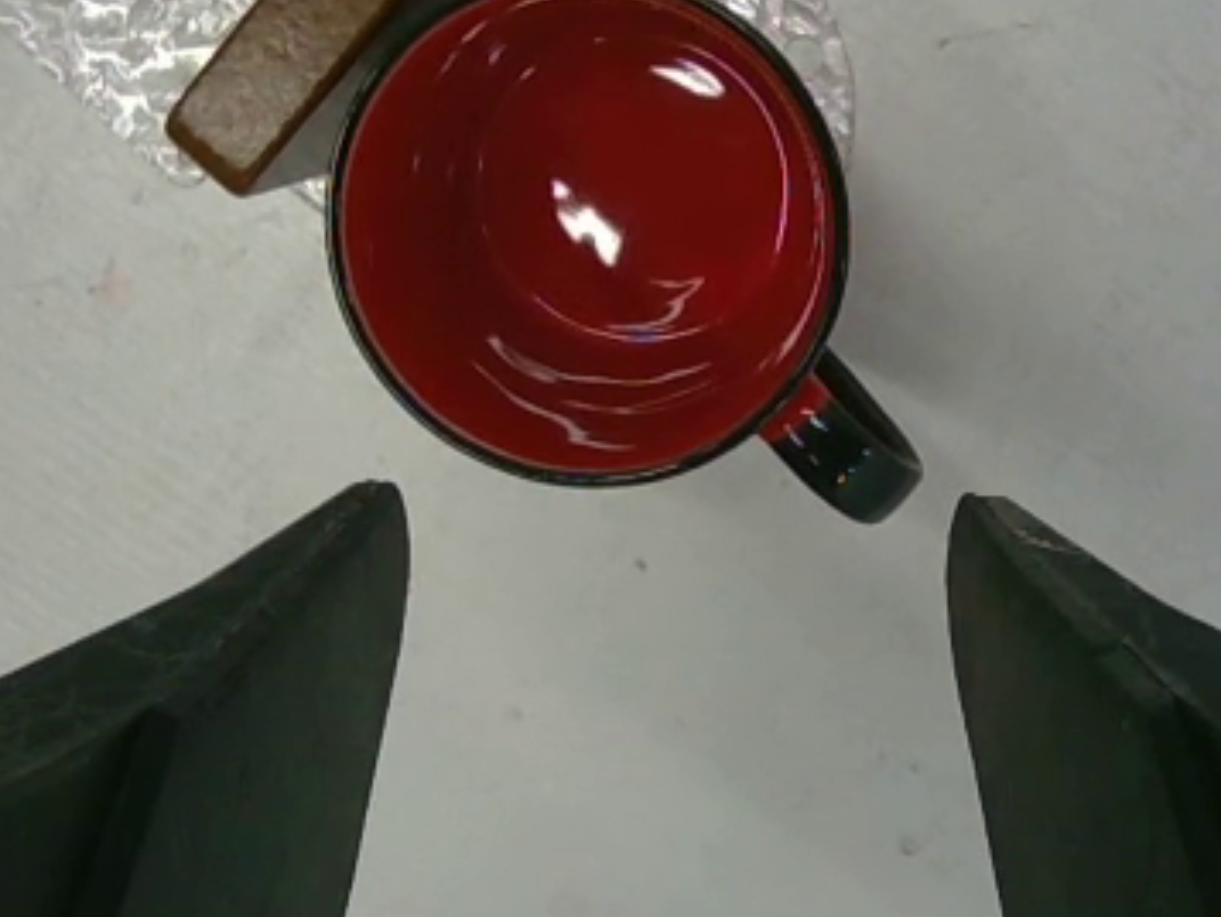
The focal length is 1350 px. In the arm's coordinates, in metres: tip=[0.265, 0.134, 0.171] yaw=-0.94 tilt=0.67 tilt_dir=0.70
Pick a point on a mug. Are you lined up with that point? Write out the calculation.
Mug: at (586, 224)
Spot straight below the gripper: (721, 295)
Gap right in the picture ≈ -0.030 m
Gap up in the picture ≈ 0.016 m
Picture right, in the arm's axes = (cos(yaw), sin(yaw)) = (cos(-0.94), sin(-0.94)) = (0.590, -0.808)
Picture up, in the arm's axes = (-sin(yaw), cos(yaw)) = (0.808, 0.590)
Move = gap right × picture right + gap up × picture up = -0.030 × (0.590, -0.808) + 0.016 × (0.808, 0.590) = (-0.005, 0.034) m
Goal = tip + move = (0.265, 0.134) + (-0.005, 0.034) = (0.260, 0.168) m
Length of the move = √((-0.005)² + 0.034²) = 0.034 m
Lined up (within 0.02 m)? 0.034 ≥ 0.02, so no
